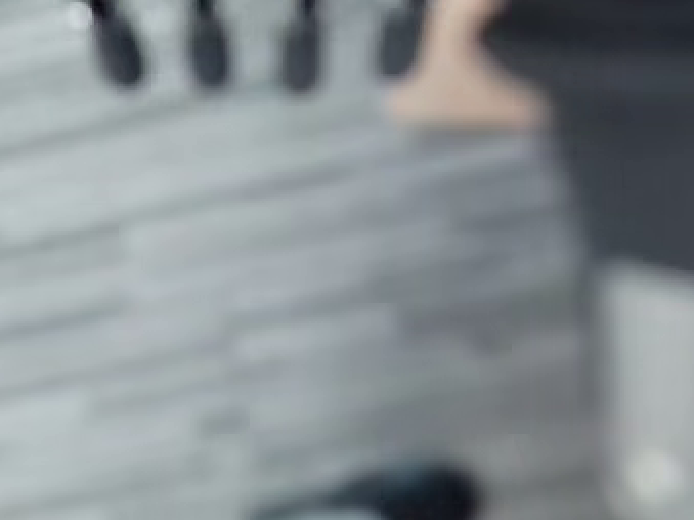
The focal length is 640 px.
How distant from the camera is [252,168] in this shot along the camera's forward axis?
2.027 feet

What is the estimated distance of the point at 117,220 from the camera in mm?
599

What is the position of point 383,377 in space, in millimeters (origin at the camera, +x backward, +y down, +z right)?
(-536, 99, 30)

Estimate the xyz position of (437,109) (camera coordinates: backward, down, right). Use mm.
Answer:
(-626, -139, 81)

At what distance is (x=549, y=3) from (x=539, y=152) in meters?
0.564

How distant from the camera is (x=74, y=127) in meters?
0.645

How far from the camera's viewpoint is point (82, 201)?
1.999ft

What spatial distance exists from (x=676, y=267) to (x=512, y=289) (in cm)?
48.2

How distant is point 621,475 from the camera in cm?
15.6

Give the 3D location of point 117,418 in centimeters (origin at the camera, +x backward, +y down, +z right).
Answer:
(-52.3, 13.7, -19.7)

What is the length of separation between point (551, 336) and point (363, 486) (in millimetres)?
199

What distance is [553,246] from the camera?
585 mm

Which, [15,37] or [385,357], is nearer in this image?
[385,357]

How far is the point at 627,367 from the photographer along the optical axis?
0.385 feet

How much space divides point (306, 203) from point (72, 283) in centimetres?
23.2

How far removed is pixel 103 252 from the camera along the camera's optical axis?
1.924 feet

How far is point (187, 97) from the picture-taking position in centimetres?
65.4

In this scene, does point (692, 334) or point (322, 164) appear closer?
point (692, 334)

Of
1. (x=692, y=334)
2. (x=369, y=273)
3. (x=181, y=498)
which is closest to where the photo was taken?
(x=692, y=334)

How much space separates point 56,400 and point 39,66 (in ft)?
1.229

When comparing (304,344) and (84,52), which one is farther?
(84,52)

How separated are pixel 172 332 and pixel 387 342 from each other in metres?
0.189

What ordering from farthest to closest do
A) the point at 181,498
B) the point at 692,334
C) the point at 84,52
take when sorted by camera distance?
the point at 84,52 → the point at 181,498 → the point at 692,334
